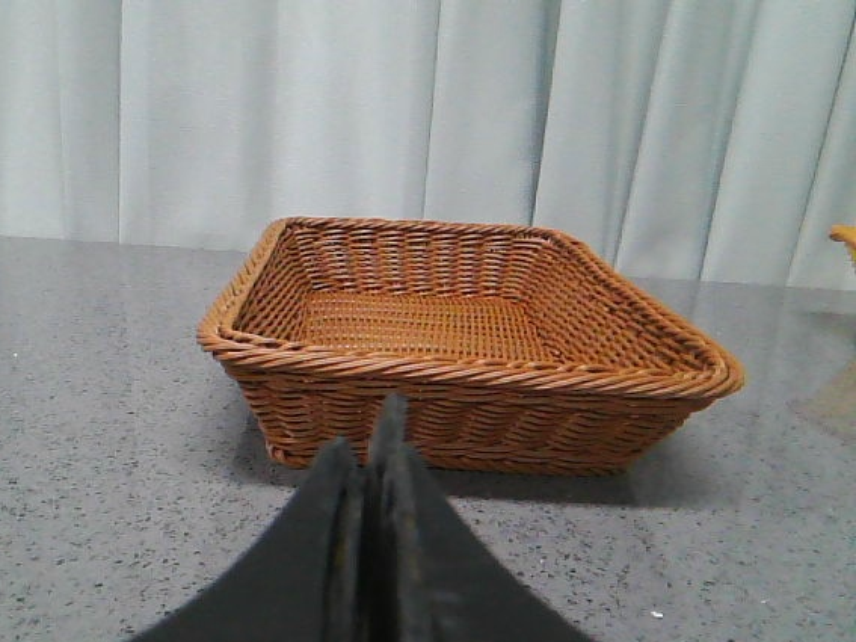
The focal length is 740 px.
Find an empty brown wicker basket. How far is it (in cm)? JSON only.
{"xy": [479, 393], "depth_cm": 30.5}
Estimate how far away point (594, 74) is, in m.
0.729
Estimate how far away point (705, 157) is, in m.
0.775
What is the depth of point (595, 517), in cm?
32.4
